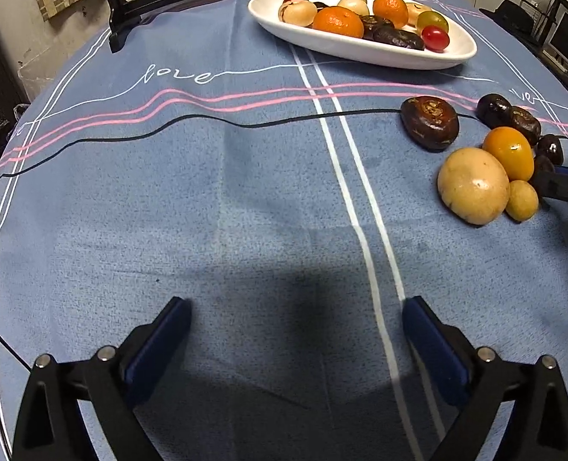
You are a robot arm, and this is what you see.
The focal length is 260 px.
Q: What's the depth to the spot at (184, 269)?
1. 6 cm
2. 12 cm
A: 2. 12 cm
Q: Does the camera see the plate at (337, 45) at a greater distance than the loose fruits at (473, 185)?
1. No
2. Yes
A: 2. Yes
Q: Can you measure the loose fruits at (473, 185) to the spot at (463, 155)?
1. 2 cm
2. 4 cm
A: 1. 2 cm
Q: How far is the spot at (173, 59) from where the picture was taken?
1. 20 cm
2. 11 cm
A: 1. 20 cm
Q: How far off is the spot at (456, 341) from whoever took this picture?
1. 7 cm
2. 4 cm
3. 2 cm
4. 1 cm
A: 1. 7 cm
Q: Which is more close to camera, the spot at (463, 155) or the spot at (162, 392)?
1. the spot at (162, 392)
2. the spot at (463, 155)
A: 1. the spot at (162, 392)
